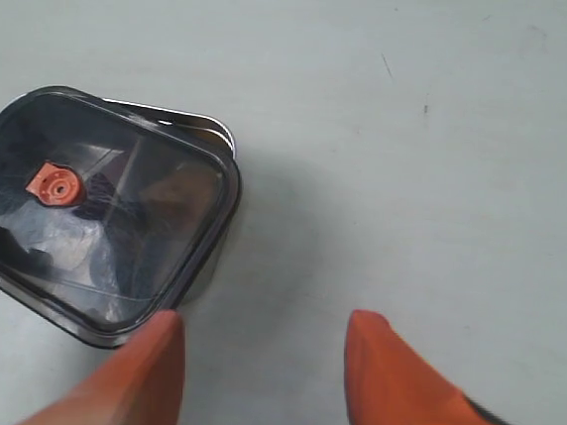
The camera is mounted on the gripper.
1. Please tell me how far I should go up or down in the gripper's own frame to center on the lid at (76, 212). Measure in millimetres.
It's 51 millimetres down.
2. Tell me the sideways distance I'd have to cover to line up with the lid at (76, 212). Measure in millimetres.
My estimate is 139 millimetres to the left.
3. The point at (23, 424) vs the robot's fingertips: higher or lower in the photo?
In the photo, the point at (23, 424) appears lower than the robot's fingertips.
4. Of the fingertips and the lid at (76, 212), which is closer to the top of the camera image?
The lid at (76, 212) is closer to the top edge than the fingertips.
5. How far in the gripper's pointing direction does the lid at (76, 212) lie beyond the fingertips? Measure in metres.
0.240 metres along the approach axis.
